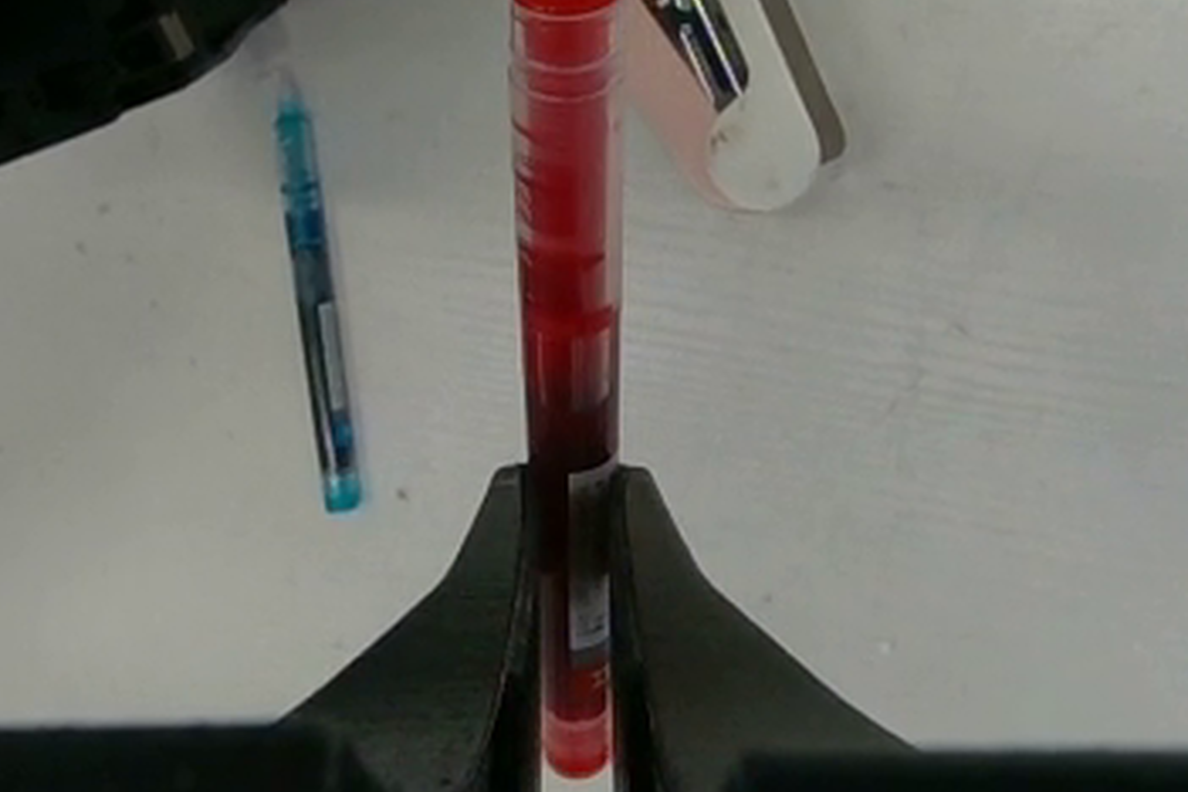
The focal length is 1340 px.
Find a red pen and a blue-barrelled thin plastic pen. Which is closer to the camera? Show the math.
Red pen: pixel (563, 42), depth ≈ 10.7 cm
Blue-barrelled thin plastic pen: pixel (292, 123), depth ≈ 35.9 cm
Compare the depths: 10.7 < 35.9
Closer: red pen
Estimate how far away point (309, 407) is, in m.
0.38
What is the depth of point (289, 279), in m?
0.37
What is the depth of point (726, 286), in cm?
32.9
